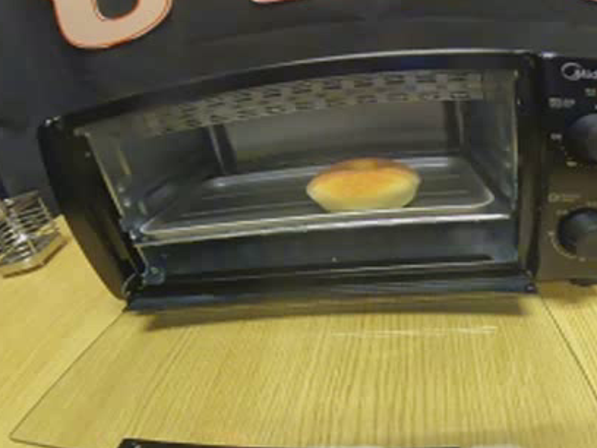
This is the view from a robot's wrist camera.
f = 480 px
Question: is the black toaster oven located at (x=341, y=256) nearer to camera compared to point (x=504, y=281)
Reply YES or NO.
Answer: NO

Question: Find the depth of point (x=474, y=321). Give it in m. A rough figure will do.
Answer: 0.28

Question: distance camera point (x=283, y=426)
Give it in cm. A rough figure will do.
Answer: 22

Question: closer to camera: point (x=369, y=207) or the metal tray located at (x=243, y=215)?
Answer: point (x=369, y=207)

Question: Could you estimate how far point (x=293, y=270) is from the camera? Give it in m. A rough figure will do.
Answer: 0.33

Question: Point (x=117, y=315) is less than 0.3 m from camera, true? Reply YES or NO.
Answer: NO

